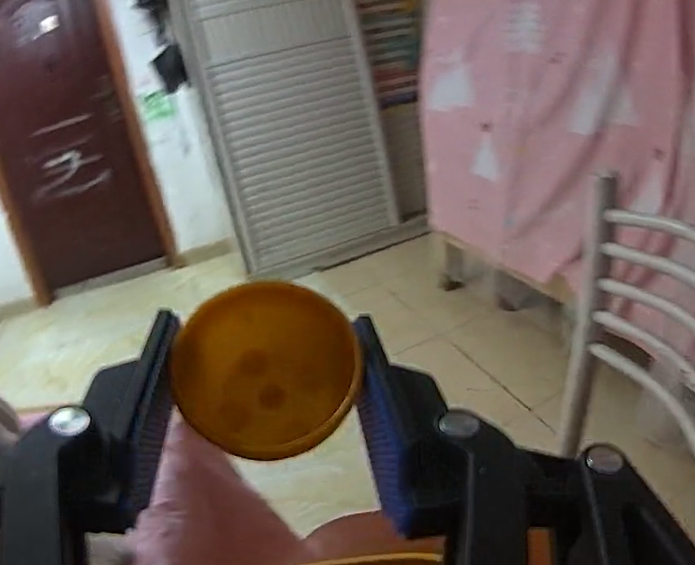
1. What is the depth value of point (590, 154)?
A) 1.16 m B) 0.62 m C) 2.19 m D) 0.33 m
A
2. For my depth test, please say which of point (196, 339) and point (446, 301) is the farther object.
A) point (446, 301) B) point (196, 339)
A
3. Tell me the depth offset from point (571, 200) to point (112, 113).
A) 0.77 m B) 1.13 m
B
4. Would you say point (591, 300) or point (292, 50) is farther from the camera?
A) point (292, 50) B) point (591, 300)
A
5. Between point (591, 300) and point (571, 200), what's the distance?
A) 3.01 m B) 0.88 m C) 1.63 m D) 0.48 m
B
